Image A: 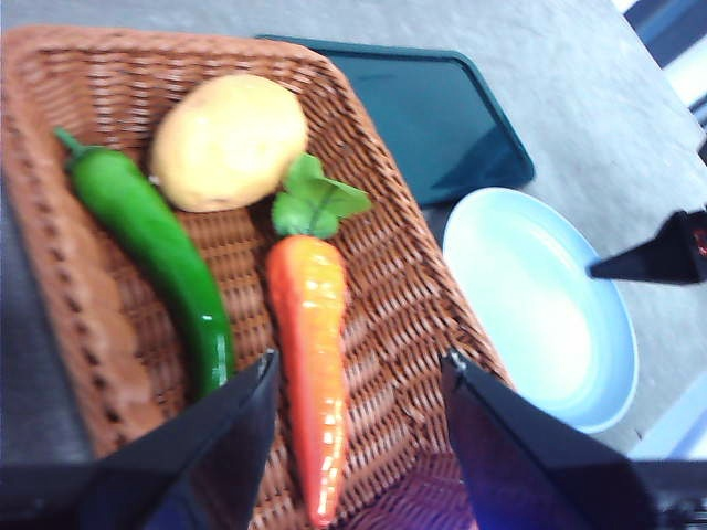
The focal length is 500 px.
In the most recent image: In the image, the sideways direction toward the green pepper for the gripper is left.
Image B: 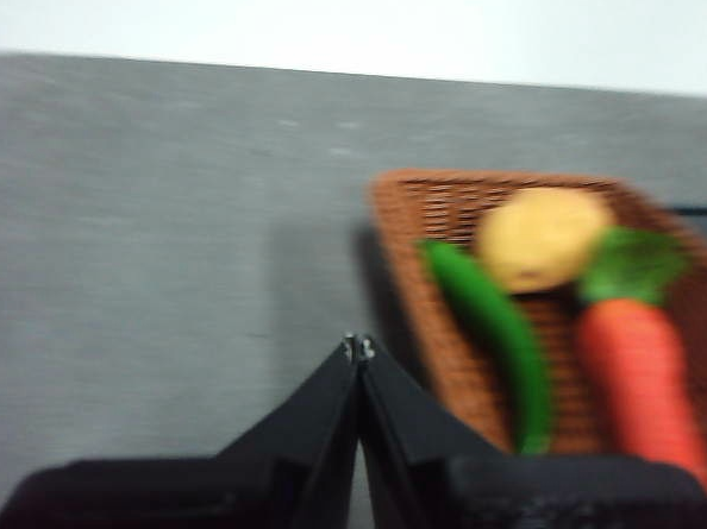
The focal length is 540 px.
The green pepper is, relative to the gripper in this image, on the right.
